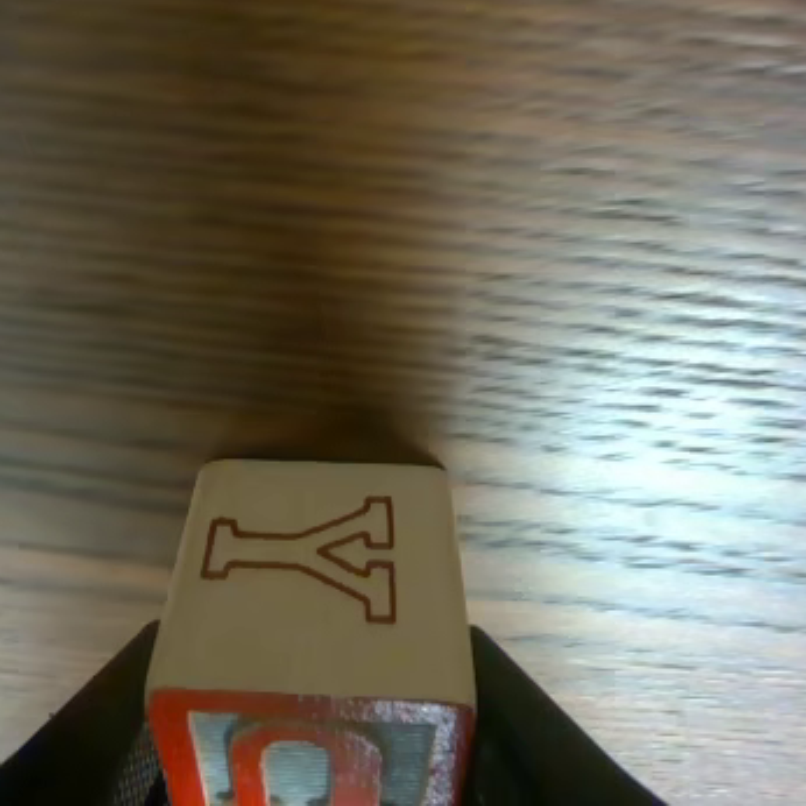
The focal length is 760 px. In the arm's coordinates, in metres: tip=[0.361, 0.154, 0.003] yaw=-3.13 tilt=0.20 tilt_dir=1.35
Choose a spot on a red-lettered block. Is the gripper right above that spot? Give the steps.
Red-lettered block: pixel (308, 686)
Going straight down, the gripper lands at: (313, 586)
Gap right in the image ≈ 0.001 m
Gap up in the image ≈ 0.022 m, ignoring height (the point only appears below the landing spot because of the viewpoint)
Image right, in the arm's axes = (cos(yaw), sin(yaw)) = (cos(-3.13), sin(-3.13)) = (-1.000, -0.012)
Image up, in the arm's axes = (-sin(yaw), cos(yaw)) = (0.012, -1.000)
Move = gap right * image right + gap up * image up = 0.001 * (-1.000, -0.012) + 0.022 * (0.012, -1.000) = (-0.001, -0.022) m
New position = tip + move = (0.361, 0.154) + (-0.001, -0.022) = (0.360, 0.132) m
Distance to move = sqrt((-0.001)^2 + (-0.022)^2) = 0.022 m
Lined up (within 0.02 m)? 0.022 >= 0.02, so no
